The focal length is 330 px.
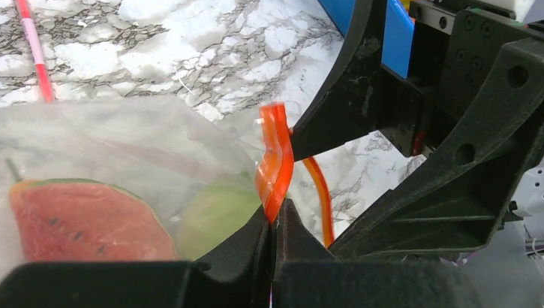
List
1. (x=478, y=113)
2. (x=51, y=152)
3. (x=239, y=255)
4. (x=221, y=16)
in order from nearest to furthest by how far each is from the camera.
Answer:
(x=239, y=255) < (x=478, y=113) < (x=51, y=152) < (x=221, y=16)

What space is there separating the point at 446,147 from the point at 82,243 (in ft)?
0.967

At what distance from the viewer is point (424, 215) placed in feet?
0.485

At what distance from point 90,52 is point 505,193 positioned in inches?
15.28

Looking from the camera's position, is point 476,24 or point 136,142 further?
point 136,142

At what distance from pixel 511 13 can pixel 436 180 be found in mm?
80

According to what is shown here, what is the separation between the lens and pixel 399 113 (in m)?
0.208

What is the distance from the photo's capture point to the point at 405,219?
0.485ft

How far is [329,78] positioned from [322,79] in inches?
13.00

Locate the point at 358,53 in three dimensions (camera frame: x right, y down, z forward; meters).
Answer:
(0.053, -0.061, 0.197)

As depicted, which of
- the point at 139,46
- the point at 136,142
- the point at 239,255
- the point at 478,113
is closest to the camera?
the point at 239,255

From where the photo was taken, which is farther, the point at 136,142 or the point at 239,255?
the point at 136,142

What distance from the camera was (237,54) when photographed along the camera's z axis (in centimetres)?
45.4

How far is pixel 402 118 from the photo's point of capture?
0.205 meters

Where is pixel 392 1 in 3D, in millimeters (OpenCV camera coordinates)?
(177, -224, 472)

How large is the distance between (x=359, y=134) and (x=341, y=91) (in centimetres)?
4.1

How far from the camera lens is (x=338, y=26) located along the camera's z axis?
58.5 cm

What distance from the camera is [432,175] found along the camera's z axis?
13.4cm

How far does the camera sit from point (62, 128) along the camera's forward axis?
32.3 cm

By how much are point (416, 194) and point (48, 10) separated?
39.5cm

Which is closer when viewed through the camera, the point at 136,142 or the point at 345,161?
the point at 136,142

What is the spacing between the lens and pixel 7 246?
0.275 meters

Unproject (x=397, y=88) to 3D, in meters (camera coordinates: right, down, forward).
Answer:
(0.079, -0.041, 0.202)
